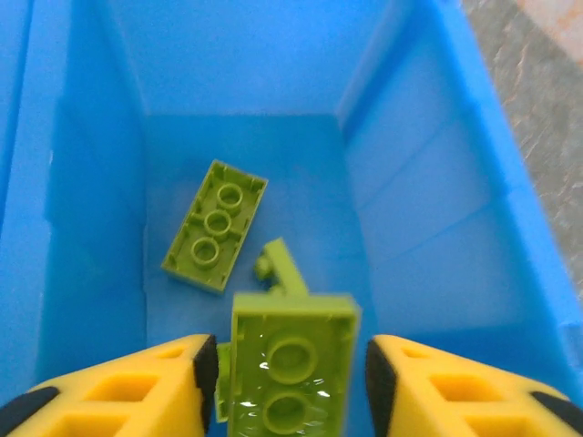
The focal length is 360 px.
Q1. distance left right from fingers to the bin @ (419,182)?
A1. Something like 2.2 inches to the right.

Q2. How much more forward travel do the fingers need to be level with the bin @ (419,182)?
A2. 3.2 inches forward.

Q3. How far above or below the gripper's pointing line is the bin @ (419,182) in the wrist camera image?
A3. 0.7 inches up relative to the gripper axis.

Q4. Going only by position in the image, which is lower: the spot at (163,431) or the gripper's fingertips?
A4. In the image, the spot at (163,431) appears lower than the gripper's fingertips.

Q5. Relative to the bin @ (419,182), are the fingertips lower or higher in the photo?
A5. In the photo, the fingertips appear lower than the bin @ (419,182).

